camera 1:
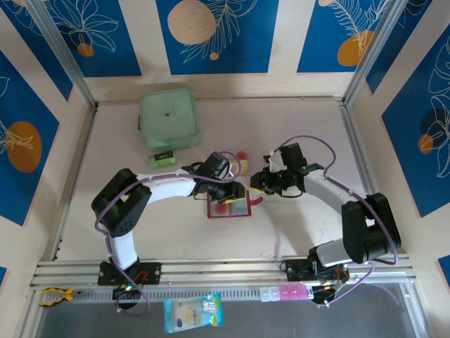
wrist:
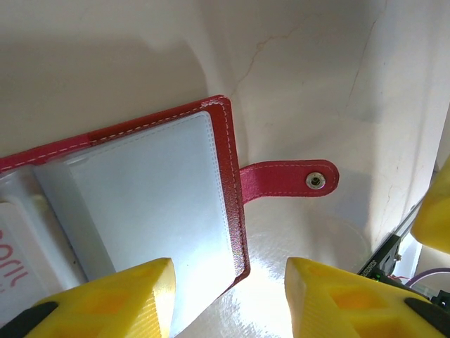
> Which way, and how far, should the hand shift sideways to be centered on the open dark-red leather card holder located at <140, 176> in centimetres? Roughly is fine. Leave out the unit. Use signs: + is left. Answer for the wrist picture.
3
